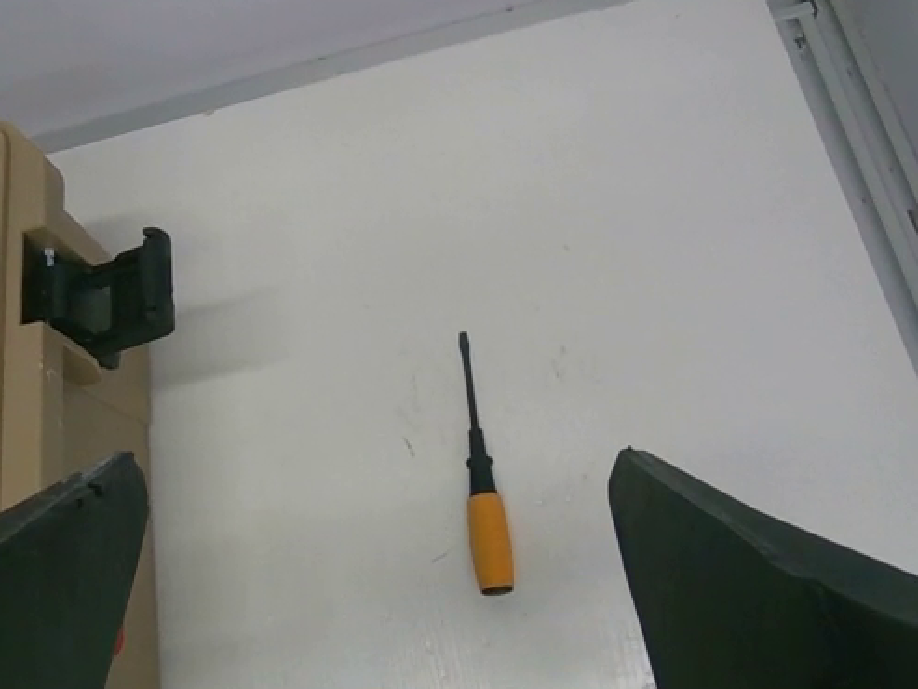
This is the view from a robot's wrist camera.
Query: Would 'it's to the right of the screwdriver at <486, 509>' be a correct hint for locating the black latch at <103, 304> in this photo?
Result: no
Query: If a divider were set up midway between the screwdriver at <486, 509> and the black latch at <103, 304>, which compartment would the screwdriver at <486, 509> end up in, from the camera's view: right or left?
Result: right
